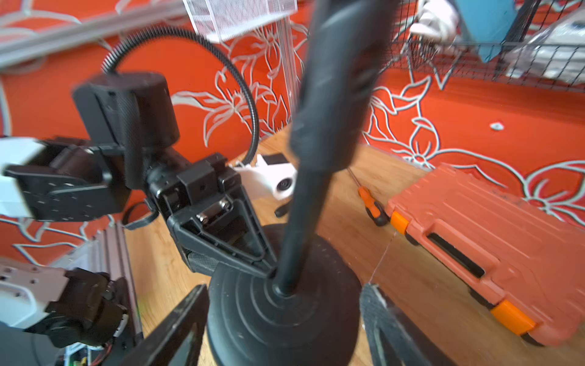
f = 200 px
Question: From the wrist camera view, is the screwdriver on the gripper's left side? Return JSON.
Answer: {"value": false}

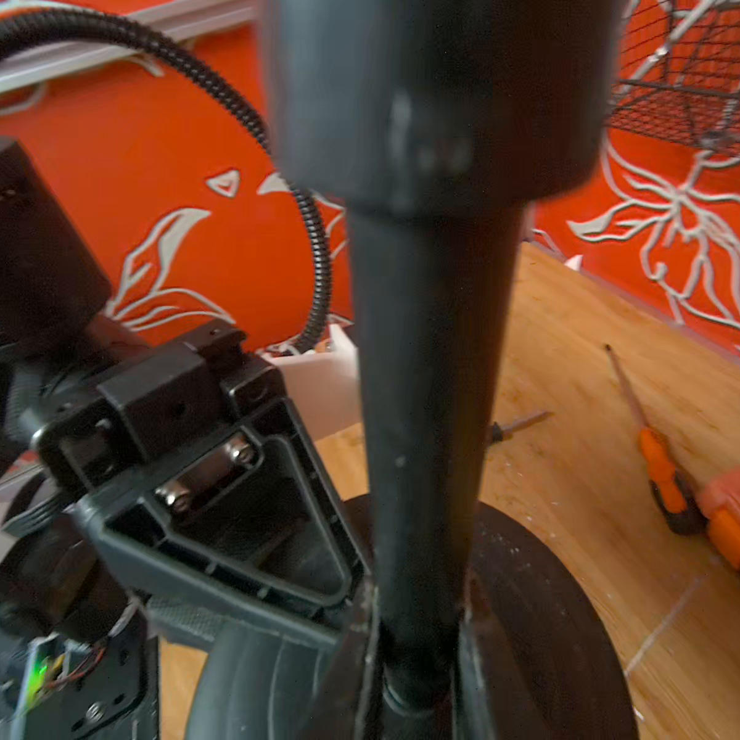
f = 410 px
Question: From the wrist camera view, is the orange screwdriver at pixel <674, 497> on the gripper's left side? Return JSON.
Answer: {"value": false}

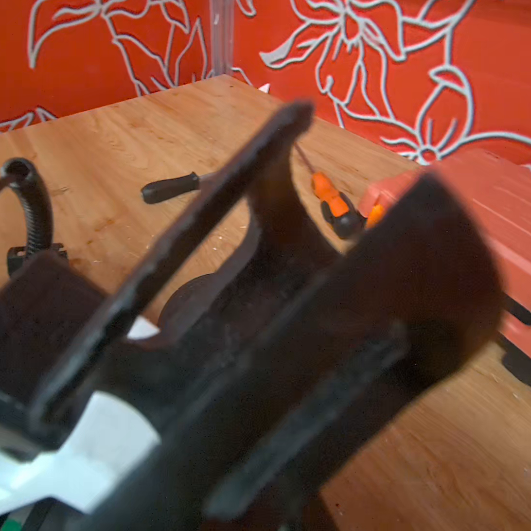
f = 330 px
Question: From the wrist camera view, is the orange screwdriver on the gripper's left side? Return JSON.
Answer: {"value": false}

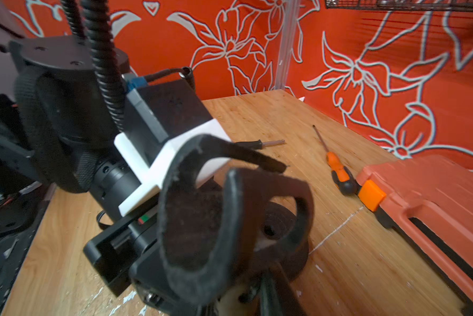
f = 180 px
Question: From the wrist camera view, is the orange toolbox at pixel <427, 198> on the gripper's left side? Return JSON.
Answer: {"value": false}

